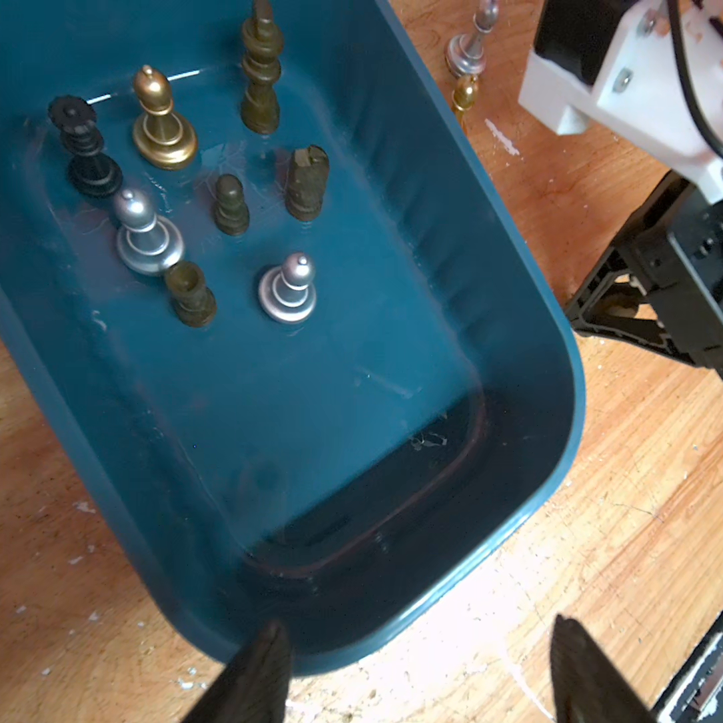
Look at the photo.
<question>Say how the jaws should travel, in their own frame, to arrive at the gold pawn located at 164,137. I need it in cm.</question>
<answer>10.6 centimeters to the left / 9.1 centimeters up / 15.3 centimeters forward</answer>
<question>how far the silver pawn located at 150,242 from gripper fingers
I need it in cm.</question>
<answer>17.0 centimeters</answer>
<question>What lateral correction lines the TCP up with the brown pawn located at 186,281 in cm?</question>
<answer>8.6 centimeters to the left</answer>
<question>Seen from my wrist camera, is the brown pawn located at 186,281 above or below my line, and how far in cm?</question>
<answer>4.5 centimeters up</answer>
